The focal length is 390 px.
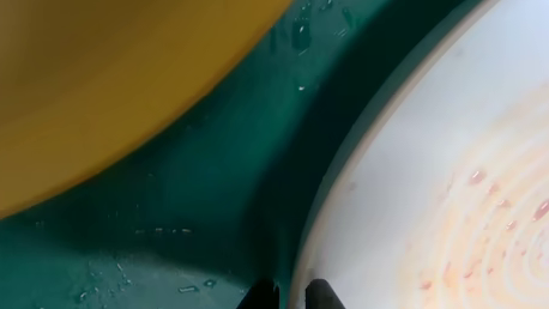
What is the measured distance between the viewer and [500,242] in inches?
4.20

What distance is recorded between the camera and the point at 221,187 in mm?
87

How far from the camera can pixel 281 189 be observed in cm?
9.0

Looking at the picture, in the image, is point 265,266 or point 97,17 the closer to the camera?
point 97,17

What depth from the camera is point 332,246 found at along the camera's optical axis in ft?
0.314

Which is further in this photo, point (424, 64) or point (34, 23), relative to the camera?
point (424, 64)

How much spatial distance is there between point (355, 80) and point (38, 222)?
73 millimetres

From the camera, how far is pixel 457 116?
3.54 inches

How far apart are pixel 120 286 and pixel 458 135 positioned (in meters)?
0.088

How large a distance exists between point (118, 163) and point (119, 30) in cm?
2.8

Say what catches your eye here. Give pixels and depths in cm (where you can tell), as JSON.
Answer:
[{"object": "yellow-green plate", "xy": [64, 64]}, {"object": "light-blue plate", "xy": [531, 183], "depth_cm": 10.1}, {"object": "wet tray floor", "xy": [170, 218], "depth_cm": 8.8}]

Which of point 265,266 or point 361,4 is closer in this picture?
point 361,4

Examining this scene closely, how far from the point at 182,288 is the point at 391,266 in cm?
5.4

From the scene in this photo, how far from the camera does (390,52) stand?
3.26 inches

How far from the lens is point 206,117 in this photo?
8.0cm

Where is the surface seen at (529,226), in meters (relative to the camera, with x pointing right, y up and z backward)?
(0.073, -0.021, -0.107)

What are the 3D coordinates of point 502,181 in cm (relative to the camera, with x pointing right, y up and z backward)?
(6.0, -0.7, -9.9)

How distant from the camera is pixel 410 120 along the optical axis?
88mm
